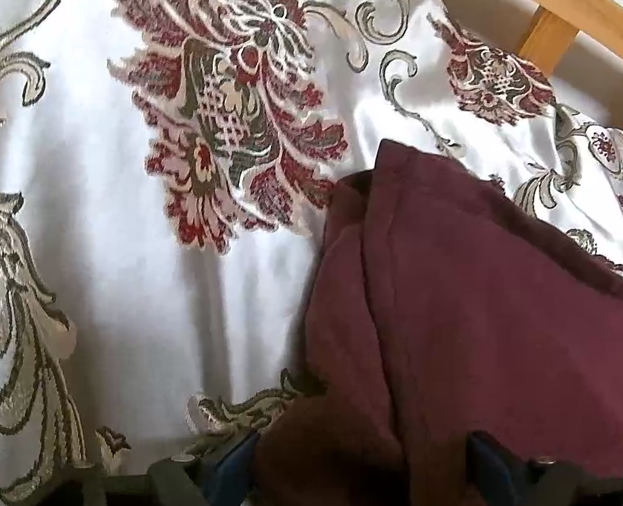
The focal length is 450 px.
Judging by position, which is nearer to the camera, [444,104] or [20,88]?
[20,88]

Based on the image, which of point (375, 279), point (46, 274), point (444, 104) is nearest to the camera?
point (46, 274)

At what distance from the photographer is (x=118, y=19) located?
0.168 m

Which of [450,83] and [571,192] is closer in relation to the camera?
[571,192]

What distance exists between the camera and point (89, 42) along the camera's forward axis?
15.6 centimetres

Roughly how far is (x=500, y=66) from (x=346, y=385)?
1.230ft

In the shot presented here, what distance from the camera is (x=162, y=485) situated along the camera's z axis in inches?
3.23

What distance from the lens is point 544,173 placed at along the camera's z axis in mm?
310

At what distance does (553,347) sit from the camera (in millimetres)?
189

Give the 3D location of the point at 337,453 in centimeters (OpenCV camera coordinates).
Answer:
(0.7, 6.3, 13.2)

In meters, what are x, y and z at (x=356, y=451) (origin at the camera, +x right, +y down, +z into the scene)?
(0.014, 0.063, 0.133)

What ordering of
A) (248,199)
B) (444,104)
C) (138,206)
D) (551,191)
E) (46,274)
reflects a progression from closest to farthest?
1. (46,274)
2. (138,206)
3. (248,199)
4. (551,191)
5. (444,104)

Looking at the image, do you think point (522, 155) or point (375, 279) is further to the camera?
point (522, 155)

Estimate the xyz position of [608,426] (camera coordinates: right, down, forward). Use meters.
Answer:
(0.141, 0.079, 0.170)

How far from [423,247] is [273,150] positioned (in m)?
0.091

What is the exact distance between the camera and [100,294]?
136 mm

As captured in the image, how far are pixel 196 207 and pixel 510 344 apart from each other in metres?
0.145

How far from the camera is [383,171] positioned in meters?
0.209

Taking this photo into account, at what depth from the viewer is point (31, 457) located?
10.0 centimetres

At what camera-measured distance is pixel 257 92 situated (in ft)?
0.762

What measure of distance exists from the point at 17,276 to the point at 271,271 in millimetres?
106

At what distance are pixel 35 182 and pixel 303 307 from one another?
4.71 inches

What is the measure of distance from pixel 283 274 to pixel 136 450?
0.323 feet
